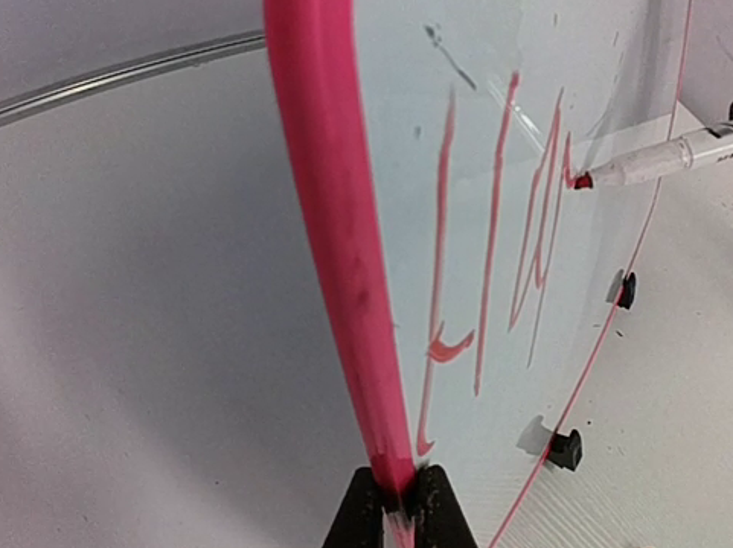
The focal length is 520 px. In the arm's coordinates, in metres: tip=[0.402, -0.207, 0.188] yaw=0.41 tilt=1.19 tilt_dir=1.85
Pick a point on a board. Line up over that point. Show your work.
Board: at (476, 25)
Spot straight below the gripper: (406, 482)
Offset right in the picture ≈ -0.016 m (measured parallel to the ground, though from here the point appears right of the landing spot)
Offset up in the picture ≈ 0.033 m
Picture right, in the arm's axes = (cos(yaw), sin(yaw)) = (cos(0.41), sin(0.41)) = (0.917, 0.399)
Picture up, in the arm's axes = (-sin(yaw), cos(yaw)) = (-0.399, 0.917)
Move = offset right × picture right + offset up × picture up = -0.016 × (0.917, 0.399) + 0.033 × (-0.399, 0.917) = (-0.028, 0.024) m
New position = tip + move = (0.402, -0.207) + (-0.028, 0.024) = (0.374, -0.183) m
Length of the move = √((-0.028)² + 0.024²) = 0.037 m
Lined up before the move (within 0.02 m)? 0.037 ≥ 0.02, so no
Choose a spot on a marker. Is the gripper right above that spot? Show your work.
Marker: at (713, 145)
Spot straight below the gripper: (406, 482)
Offset right in the picture ≈ 0.070 m
Offset up in the picture ≈ 0.073 m
Picture right, in the arm's axes = (cos(yaw), sin(yaw)) = (cos(0.41), sin(0.41)) = (0.917, 0.399)
Picture up, in the arm's axes = (-sin(yaw), cos(yaw)) = (-0.399, 0.917)
Move = offset right × picture right + offset up × picture up = 0.070 × (0.917, 0.399) + 0.073 × (-0.399, 0.917) = (0.035, 0.095) m
New position = tip + move = (0.402, -0.207) + (0.035, 0.095) = (0.437, -0.112) m
Length of the move = √(0.035² + 0.095²) = 0.101 m
Lined up (within 0.02 m)? 0.101 ≥ 0.02, so no
